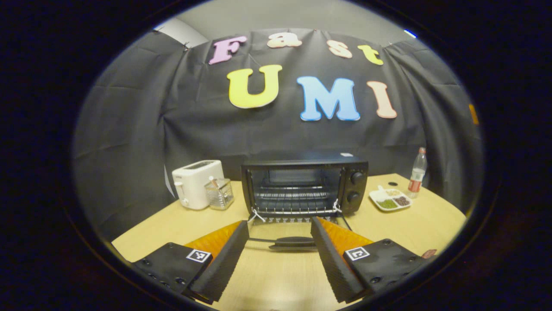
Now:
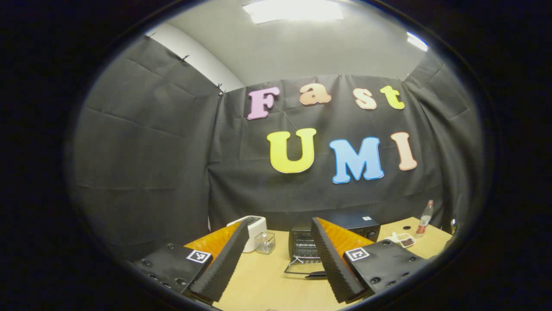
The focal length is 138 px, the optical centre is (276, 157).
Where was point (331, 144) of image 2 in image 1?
[299, 80]
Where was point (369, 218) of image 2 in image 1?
[349, 155]
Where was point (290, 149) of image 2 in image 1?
[251, 84]
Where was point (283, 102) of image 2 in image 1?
[250, 46]
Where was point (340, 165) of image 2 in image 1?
[309, 101]
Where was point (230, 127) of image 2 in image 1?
[190, 73]
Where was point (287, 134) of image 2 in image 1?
[249, 71]
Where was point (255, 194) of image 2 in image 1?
[211, 138]
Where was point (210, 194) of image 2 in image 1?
[167, 146]
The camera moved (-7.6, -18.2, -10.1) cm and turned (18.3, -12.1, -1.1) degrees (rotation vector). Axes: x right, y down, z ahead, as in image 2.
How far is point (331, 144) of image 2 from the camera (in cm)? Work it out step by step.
In image 1: (299, 80)
Lens distortion: too large to triangulate
Depth ≈ 91.4 cm
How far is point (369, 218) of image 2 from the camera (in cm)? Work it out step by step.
In image 1: (349, 155)
Lens distortion: too large to triangulate
Depth ≈ 43.7 cm
